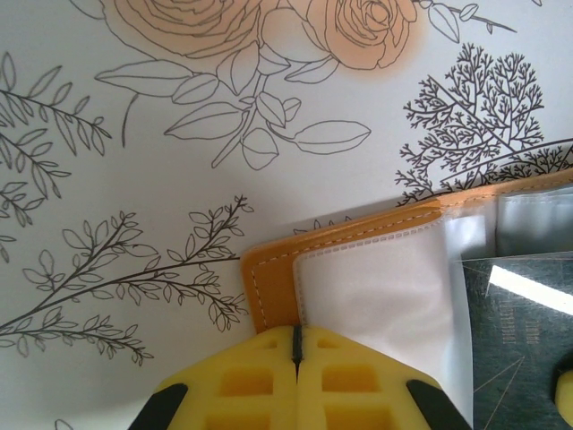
- In this photo, does the spot at <285, 131> lie less than 20 cm from the point the shot was taken from?
- Yes.
- Looking at this photo, what's the depth of the spot at <302, 357> (cm)?
- 7.2 cm.
- What's the range from the camera to the spot at <290, 299> (cm)?
- 9.1 cm.
